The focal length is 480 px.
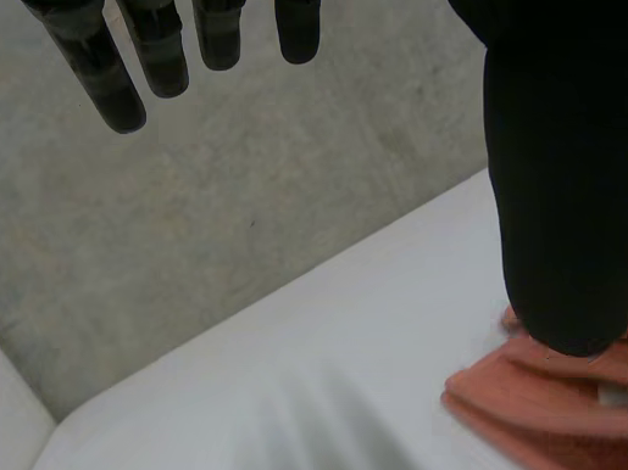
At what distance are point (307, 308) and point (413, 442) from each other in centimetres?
29.0

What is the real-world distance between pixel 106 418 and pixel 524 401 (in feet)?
1.56

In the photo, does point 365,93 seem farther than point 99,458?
Yes

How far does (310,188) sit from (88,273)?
0.32 metres

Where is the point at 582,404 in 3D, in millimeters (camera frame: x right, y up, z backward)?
(125, -79, -218)

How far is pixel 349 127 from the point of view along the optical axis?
2.255 ft

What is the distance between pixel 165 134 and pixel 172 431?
0.38 metres

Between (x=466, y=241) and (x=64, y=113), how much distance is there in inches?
20.01

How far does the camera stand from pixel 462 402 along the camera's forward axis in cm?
26.7

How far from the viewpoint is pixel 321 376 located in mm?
384

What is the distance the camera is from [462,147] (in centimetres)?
73.2

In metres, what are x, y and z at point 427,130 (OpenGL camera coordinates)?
(0.169, 0.155, -0.716)

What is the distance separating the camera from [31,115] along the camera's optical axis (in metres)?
0.59

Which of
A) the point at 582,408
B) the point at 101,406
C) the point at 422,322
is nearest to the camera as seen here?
the point at 582,408

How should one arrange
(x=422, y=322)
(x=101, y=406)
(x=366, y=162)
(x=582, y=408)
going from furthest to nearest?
1. (x=366, y=162)
2. (x=101, y=406)
3. (x=422, y=322)
4. (x=582, y=408)

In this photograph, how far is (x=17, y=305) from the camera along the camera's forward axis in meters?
0.61

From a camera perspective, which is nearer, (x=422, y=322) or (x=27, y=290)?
(x=422, y=322)

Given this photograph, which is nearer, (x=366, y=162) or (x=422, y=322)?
(x=422, y=322)

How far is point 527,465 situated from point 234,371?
1.057 feet

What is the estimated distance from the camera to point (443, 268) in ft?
1.52

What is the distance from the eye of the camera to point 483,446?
0.772 feet

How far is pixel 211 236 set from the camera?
25.92 inches

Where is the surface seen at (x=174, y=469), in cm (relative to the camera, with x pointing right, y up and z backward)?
(-10.7, -18.1, -36.3)
